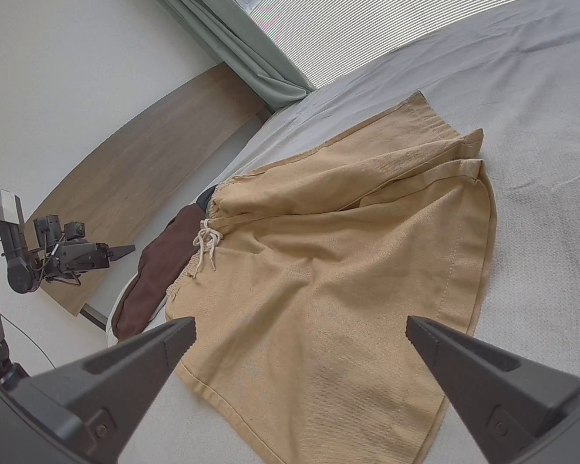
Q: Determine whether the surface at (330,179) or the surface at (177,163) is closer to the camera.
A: the surface at (330,179)
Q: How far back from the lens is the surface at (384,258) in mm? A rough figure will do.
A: 149 mm
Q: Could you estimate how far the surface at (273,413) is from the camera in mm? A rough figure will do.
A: 146 mm
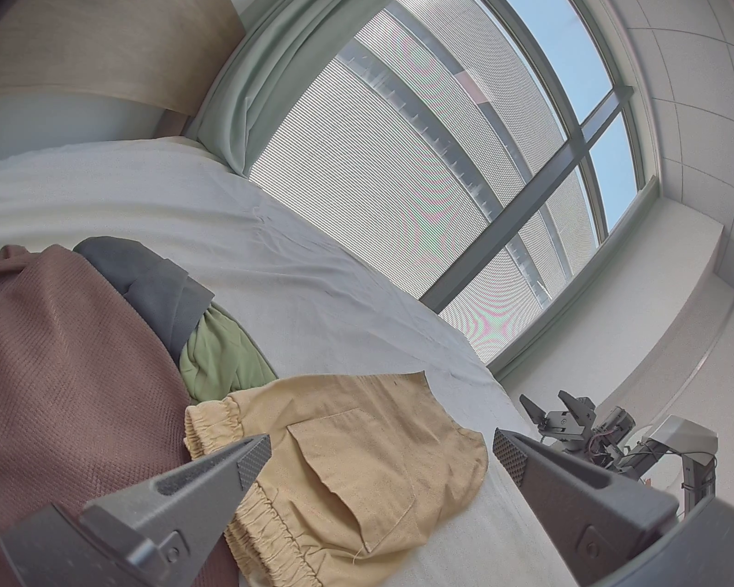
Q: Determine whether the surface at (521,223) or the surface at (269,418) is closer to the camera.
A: the surface at (269,418)
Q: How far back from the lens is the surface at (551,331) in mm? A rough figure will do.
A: 1719 mm
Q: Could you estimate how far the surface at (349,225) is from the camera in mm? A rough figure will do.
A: 1201 mm
